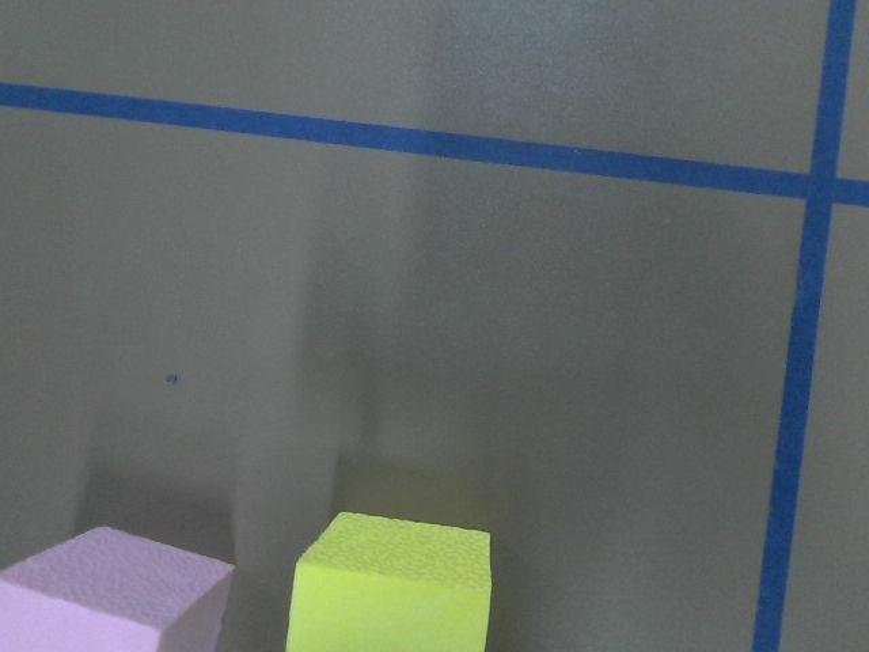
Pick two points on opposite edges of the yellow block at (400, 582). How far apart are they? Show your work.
Real size ~ 6.1 cm
Edge pixels: (293, 582), (492, 582)
Size in the image = 492 - 293 = 199 px
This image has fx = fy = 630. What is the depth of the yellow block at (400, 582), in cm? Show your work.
Depth = focal length * real size / size in the image = 630 * 6.1 / 199 = 19.3 cm
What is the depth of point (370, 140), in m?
0.260
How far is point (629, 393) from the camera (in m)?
0.249
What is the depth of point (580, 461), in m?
0.249
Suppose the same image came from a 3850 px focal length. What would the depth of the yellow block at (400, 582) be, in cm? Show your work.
Depth = focal length * real size / size in the image = 3850 * 6.1 / 199 = 118.0 cm
